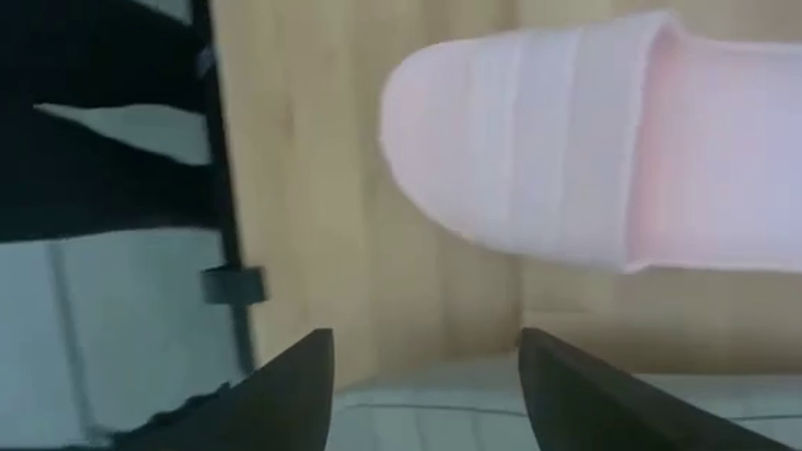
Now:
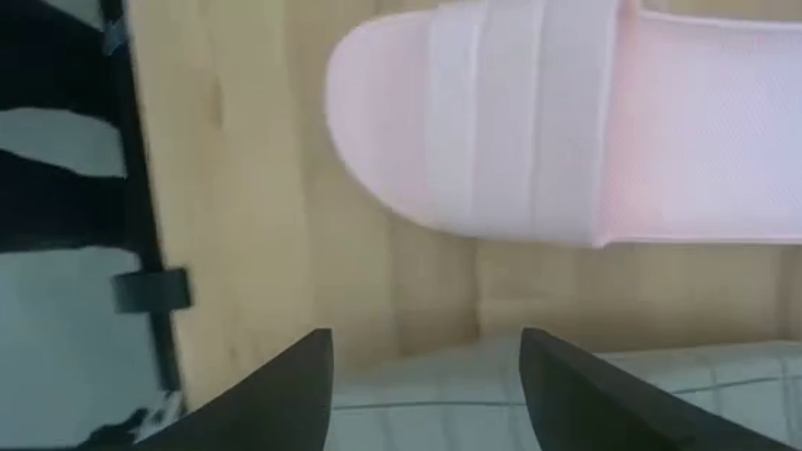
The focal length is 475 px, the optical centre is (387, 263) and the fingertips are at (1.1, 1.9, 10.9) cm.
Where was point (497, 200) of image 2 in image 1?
[530, 222]
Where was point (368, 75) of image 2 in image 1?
[419, 100]
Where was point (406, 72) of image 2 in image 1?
[453, 98]
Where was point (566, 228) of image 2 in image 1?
[595, 251]
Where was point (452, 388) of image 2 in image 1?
[483, 394]
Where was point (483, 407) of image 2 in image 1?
[508, 416]
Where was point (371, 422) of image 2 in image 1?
[407, 421]
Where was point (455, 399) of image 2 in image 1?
[484, 404]
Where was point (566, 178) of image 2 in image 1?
[594, 207]
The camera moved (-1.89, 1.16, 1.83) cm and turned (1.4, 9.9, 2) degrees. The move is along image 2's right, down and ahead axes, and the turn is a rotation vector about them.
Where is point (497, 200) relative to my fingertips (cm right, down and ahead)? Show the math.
Same point in image 1: (530, 222)
Lens distortion: small
Without the rotation = (530, 222) rotated by (-1.4, -9.9, -2) degrees = (443, 232)
Shift in x = 443 - 497 = -54 px
Pixels from centre = 443 - 387 = 56 px
Depth = (focal length * move right - pixels from centre * move ahead) / shift = (475 * (-1.89) - 56 * 1.83) / (-54) = (-897.75 - 102.48) / (-54) = -1000.23 / (-54) = 18.5 cm
Right of the camera = (x - centre x) * depth / focal length = (497 - 387) * 18.5 / 475 = 4.3 cm
Down from the camera = (y - centre y) * depth / focal length = (200 - 263) * 18.5 / 475 = -2.5 cm
From the fingertips = (right, down, depth) - fingertips = (4.3, -2.5, 18.5) - (1.1, 1.9, 10.9) = (3.2, -4.4, 7.6) cm
If I closed now, would that point be between the fingertips? no
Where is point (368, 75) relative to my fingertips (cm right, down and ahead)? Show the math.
Same point in image 1: (419, 100)
Lens distortion: small
Without the rotation = (419, 100) rotated by (-1.4, -9.9, -2) degrees = (331, 113)
Shift in y = 113 - 75 = 38 px
Pixels from centre = 113 - 263 = -150 px
Depth = (focal length * move down - pixels from centre * move ahead) / shift = (475 * 1.16 - (-150) * 1.83) / 38 = (551 - (-274.5)) / 38 = 825.5 / 38 = 21.7 cm
Right of the camera = (x - centre x) * depth / focal length = (368 - 387) * 21.7 / 475 = -0.9 cm
Down from the camera = (y - centre y) * depth / focal length = (75 - 263) * 21.7 / 475 = -8.6 cm
From the fingertips = (right, down, depth) - fingertips = (-0.9, -8.6, 21.7) - (1.1, 1.9, 10.9) = (-2.0, -10.5, 10.8) cm
If I closed now, would that point be between the fingertips? no
